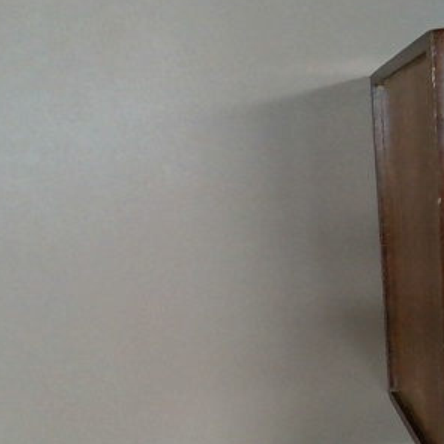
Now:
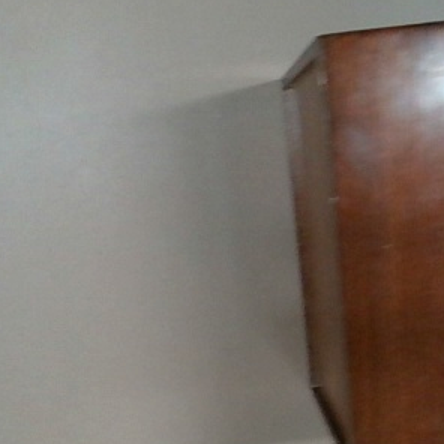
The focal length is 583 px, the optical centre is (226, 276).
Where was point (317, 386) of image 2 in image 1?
[396, 390]
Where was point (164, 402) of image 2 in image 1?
[238, 401]
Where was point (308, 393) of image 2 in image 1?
[387, 398]
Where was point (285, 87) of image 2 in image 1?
[375, 84]
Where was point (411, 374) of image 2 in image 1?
out of view
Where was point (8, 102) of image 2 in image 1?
[94, 98]
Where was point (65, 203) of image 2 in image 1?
[147, 199]
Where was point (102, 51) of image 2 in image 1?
[189, 47]
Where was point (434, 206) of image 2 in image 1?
out of view
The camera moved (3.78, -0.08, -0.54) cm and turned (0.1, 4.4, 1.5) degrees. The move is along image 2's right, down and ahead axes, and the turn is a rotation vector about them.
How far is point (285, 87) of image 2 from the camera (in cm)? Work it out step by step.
Match in image 1: (375, 84)
Lens distortion: small
Without the rotation = (375, 84) rotated by (-0.1, -4.4, -1.5) degrees = (323, 85)
Shift in x = 323 - 285 = 38 px
Pixels from centre = 323 - 226 = 97 px
Depth = (focal length * move right - pixels from centre * move ahead) / shift = (583 * 3.78 - 97 * (-0.54)) / 38 = (2203.74 - (-52.38)) / 38 = 2256.12 / 38 = 59.4 cm
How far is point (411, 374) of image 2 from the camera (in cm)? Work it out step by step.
Match in image 1: out of view, so can't triangulate
Depth ~ 44.0 cm
